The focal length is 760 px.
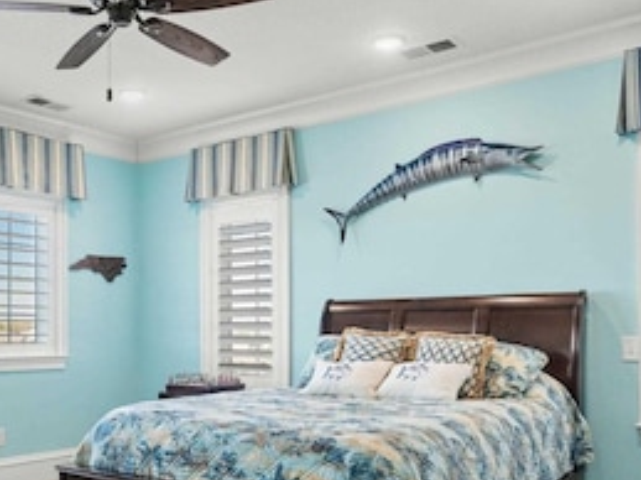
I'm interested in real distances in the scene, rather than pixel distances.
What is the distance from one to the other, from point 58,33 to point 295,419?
249 centimetres

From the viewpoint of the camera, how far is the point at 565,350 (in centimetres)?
428

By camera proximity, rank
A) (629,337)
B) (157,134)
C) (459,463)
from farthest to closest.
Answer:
1. (157,134)
2. (629,337)
3. (459,463)

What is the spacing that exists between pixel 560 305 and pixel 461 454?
1.82m

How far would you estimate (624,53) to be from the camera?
4.42 metres

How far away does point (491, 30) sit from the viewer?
14.5 feet

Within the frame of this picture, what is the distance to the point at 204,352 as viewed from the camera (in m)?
5.80

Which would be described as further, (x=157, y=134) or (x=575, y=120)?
(x=157, y=134)

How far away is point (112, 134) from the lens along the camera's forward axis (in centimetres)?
617

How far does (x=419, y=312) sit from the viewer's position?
15.6 ft

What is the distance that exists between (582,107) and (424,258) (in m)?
1.20

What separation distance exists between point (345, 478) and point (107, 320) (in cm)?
401

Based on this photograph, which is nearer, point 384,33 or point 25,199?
point 384,33

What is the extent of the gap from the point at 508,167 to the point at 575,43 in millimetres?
721

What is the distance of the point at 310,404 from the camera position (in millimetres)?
3581

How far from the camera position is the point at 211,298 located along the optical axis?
5841mm

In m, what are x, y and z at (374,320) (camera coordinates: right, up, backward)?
(0.33, -0.52, -4.90)

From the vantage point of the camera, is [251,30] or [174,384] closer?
[251,30]

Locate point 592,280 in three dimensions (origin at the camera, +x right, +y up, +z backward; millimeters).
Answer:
(1442, -245, -4367)

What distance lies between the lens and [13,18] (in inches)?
153

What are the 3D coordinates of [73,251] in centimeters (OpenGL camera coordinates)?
(-194, -9, -578)

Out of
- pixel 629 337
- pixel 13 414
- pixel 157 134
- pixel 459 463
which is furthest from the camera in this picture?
pixel 157 134

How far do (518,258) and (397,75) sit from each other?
139cm
